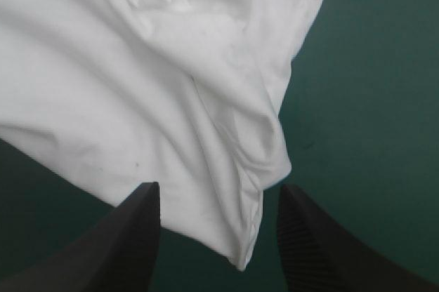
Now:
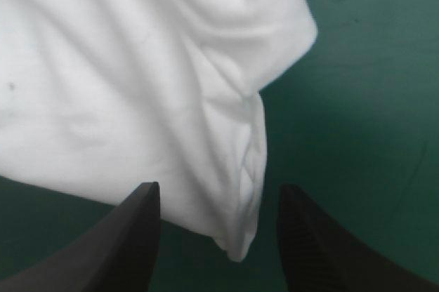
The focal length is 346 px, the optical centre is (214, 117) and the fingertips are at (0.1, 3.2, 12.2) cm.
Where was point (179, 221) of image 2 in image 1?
[212, 246]
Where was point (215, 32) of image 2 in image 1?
[251, 164]
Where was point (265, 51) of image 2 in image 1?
[269, 175]
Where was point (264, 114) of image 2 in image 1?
[261, 199]
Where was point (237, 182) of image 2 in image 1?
[250, 228]
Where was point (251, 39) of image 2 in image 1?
[265, 170]
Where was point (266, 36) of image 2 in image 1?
[271, 170]
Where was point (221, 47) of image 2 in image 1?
[252, 170]
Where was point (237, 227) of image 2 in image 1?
[245, 251]
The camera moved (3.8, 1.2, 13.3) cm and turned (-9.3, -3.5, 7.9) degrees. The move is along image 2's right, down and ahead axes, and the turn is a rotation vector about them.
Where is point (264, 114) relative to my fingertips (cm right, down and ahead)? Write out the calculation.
Match in image 1: (261, 199)
Lens distortion: small, but the point shifts too little to triangulate reliably
Estimated depth ~ 13.1 cm
Right of the camera = (x - centre x) * depth / focal length = (264 - 214) * 13.1 / 346 = 1.9 cm
Down from the camera = (y - centre y) * depth / focal length = (114 - 117) * 13.1 / 346 = -0.1 cm
Offset = (right, down, depth) - fingertips = (1.9, -0.1, 13.1) - (0.1, 3.2, 12.2) = (1.8, -3.3, 0.9) cm
Between the fingers? no
